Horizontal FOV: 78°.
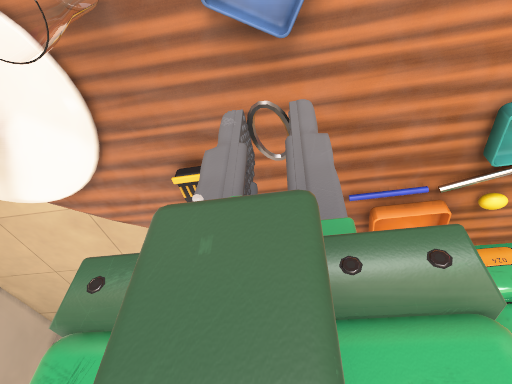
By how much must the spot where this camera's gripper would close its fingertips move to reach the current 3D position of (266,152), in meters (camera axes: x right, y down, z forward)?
(-0.002, 0.010, 0.005)

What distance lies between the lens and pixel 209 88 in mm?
461

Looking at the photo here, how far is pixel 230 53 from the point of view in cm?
42.5

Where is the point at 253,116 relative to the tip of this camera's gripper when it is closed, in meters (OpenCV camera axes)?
(-0.008, -0.005, -0.009)

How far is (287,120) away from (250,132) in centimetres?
1.9

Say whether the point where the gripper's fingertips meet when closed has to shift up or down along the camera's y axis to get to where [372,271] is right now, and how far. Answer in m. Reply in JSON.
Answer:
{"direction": "down", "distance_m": 0.047}

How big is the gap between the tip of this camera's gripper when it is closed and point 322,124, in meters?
0.364

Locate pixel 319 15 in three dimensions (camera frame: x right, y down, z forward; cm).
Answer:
(7.9, -21.9, 39.0)

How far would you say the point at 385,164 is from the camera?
0.549m

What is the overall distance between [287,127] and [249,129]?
1.8cm

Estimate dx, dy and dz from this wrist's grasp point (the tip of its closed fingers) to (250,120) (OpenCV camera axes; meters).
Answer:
(-0.010, -0.003, -0.008)

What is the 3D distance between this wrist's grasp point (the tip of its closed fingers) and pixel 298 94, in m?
0.333

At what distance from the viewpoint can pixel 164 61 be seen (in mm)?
436

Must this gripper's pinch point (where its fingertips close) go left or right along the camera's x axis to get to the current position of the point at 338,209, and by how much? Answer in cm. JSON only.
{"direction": "right", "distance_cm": 1.7}

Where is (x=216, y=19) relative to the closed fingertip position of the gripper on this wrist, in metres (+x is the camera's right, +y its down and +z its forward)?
(-0.057, -0.187, 0.242)

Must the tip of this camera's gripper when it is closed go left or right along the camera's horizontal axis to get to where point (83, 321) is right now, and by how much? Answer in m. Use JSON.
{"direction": "left", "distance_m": 0.046}

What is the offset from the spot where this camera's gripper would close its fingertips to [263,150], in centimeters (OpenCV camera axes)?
(-0.3, 1.0, 0.4)

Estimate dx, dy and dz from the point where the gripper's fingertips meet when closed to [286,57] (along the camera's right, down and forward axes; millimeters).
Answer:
(34, -152, 271)

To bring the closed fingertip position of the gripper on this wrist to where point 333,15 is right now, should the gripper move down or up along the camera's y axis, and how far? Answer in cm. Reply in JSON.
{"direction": "up", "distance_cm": 18.8}

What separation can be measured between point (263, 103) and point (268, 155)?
2.9cm
